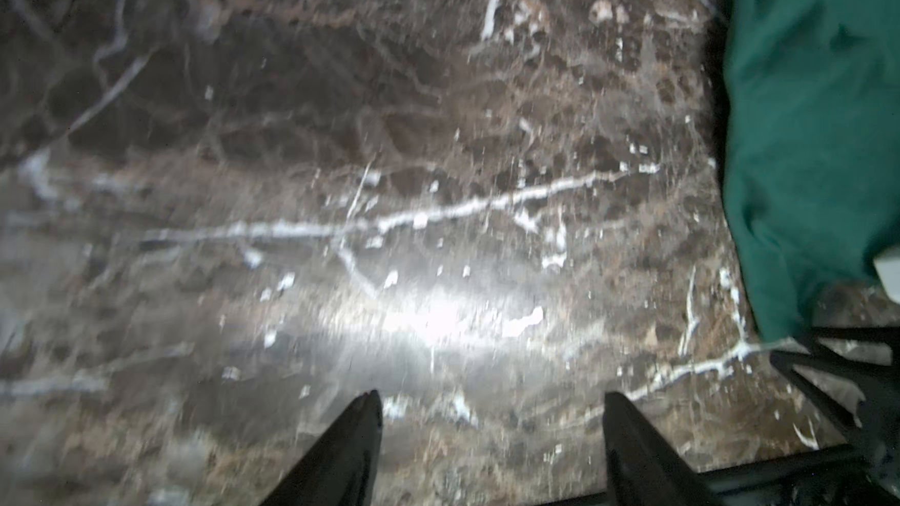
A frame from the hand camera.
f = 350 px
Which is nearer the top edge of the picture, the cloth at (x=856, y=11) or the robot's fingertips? the cloth at (x=856, y=11)
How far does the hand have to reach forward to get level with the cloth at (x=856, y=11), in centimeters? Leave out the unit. 22.1
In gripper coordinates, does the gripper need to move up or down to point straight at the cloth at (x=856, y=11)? up
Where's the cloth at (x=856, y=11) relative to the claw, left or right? right
